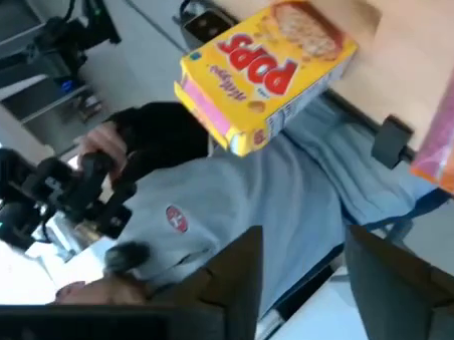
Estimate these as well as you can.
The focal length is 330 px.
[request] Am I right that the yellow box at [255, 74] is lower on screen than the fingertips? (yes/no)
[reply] no
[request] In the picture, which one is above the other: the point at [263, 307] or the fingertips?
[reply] the fingertips
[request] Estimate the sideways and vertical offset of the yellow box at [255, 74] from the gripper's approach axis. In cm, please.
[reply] left by 2.3 cm, then up by 4.8 cm
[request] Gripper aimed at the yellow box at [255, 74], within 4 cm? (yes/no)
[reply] no
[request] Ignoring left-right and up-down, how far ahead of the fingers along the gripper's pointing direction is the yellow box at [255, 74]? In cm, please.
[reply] 14.3 cm
